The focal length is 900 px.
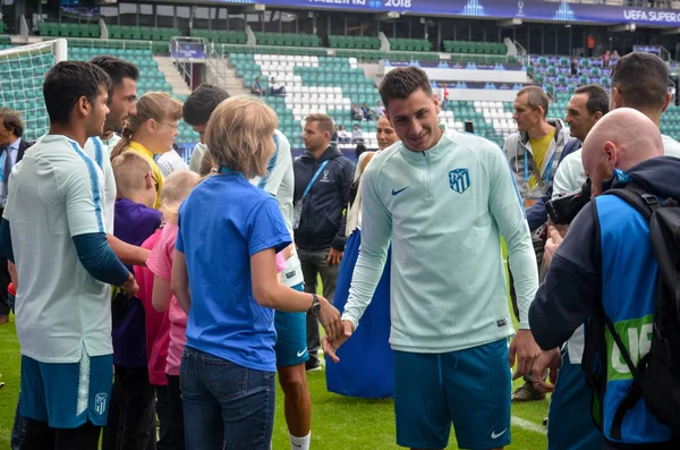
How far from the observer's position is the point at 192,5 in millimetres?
34062

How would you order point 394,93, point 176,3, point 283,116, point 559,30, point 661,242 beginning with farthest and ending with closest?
point 559,30, point 176,3, point 283,116, point 394,93, point 661,242

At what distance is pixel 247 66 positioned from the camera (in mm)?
30109

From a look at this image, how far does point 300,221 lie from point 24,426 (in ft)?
13.1

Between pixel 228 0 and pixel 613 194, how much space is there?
31.6 m

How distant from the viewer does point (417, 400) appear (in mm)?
3162

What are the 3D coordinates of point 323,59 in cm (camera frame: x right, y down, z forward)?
(-60, -602, 3288)

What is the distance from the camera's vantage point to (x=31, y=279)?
10.6 ft

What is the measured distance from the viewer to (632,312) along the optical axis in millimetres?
2254

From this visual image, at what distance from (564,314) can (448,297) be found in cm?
84

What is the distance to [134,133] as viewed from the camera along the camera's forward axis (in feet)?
14.6

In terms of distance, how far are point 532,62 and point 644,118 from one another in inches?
1452

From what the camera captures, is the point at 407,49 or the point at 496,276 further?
the point at 407,49

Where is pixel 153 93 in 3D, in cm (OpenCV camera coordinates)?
(-94, -66, 454)

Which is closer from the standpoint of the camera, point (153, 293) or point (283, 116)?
point (153, 293)

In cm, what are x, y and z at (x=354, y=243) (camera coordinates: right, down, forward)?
(9, 12, 596)

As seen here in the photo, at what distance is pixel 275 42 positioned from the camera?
3425 centimetres

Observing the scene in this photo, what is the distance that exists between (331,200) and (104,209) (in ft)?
13.0

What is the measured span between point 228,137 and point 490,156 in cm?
94

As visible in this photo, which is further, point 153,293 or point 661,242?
point 153,293

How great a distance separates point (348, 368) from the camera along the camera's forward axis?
5922 mm

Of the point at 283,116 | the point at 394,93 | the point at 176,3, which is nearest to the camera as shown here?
the point at 394,93

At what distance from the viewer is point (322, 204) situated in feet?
23.5
